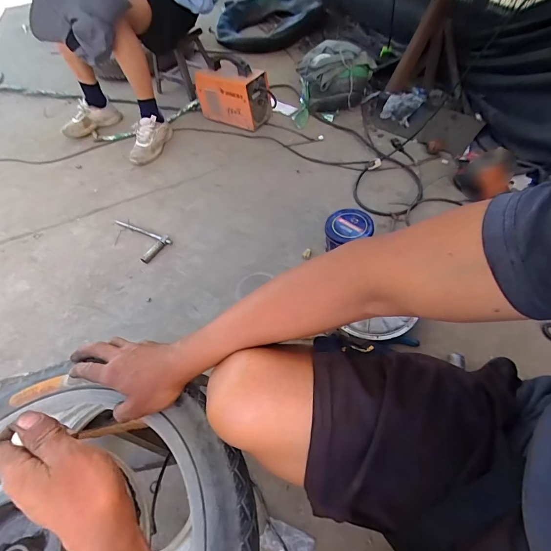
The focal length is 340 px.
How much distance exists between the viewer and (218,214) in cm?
101.8

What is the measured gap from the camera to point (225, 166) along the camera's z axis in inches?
44.11

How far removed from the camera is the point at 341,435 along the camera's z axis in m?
0.334

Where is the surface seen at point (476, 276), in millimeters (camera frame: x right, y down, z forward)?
(146, 1, 247)

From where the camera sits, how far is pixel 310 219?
100.2cm

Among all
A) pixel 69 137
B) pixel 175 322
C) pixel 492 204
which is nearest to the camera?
pixel 492 204

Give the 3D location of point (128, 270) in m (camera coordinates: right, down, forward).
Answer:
(-0.419, -0.013, 0.965)

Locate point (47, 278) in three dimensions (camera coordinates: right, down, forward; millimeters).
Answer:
(-657, 8, 978)

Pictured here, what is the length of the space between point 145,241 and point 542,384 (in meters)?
0.959

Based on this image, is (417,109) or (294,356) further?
(417,109)

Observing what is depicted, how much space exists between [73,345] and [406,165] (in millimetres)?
1018

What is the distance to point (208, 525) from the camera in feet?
1.132

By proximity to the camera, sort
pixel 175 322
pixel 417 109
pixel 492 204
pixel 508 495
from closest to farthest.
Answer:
pixel 492 204
pixel 508 495
pixel 175 322
pixel 417 109

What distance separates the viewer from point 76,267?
0.988m

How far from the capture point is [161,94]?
4.372 ft

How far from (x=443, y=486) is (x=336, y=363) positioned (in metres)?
0.157

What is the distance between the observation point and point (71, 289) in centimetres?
95.0

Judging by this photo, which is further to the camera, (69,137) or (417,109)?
(69,137)

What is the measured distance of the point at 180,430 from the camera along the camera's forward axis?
40.8 cm

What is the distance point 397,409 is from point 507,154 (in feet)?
2.688

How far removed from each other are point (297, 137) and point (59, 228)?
2.673ft

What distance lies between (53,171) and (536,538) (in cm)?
150.0
